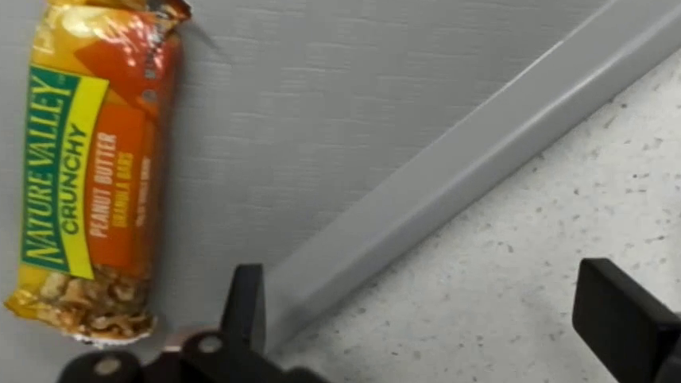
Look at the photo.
**Pick the nearer of the peanut butter granola bar located at (95, 154) and the spot at (296, 196).**
the peanut butter granola bar located at (95, 154)

**Please tell me the depth of the grey tray located at (306, 83) as seen from the camera.**
19.5 cm

**How far into the scene is the spot at (439, 309), counting from the camera?**
22.9 cm

**What's the range from the camera to the spot at (352, 13)?**
19.0 cm

**What's the depth to the spot at (284, 72)?**
19.4 cm

**Kindly provide the distance between the peanut butter granola bar located at (95, 154) and the grey tray located at (306, 83).**
7.1 cm

**I'd like the distance from the camera to the spot at (304, 253).**
21.3 cm

